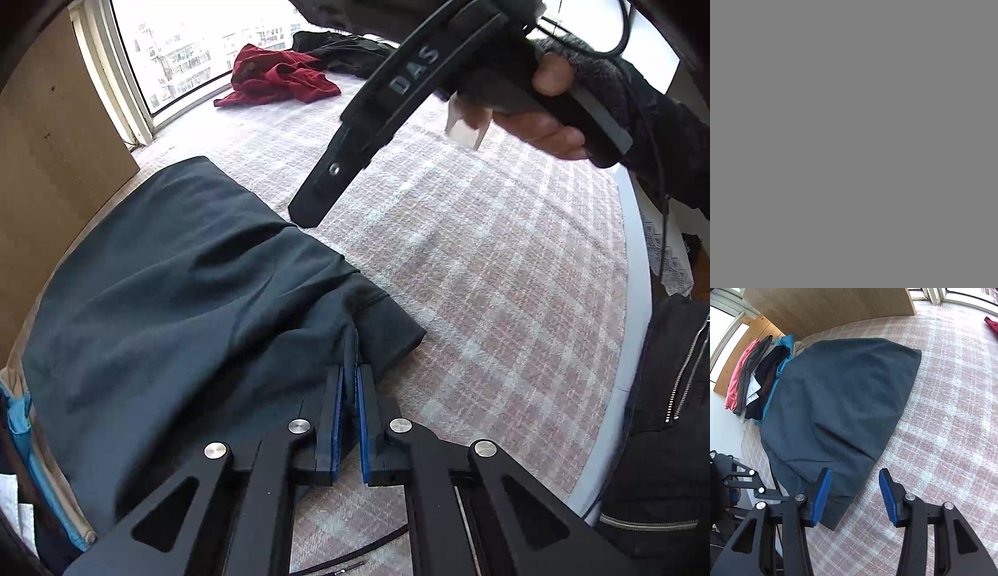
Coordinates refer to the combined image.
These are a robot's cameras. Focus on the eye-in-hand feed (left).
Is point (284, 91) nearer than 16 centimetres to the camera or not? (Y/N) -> N
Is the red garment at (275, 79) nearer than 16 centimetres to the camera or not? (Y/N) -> N
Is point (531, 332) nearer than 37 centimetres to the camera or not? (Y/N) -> Y
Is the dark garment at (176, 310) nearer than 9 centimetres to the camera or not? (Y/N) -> N
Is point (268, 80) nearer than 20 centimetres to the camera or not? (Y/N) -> N
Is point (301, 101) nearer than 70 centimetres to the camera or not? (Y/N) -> Y
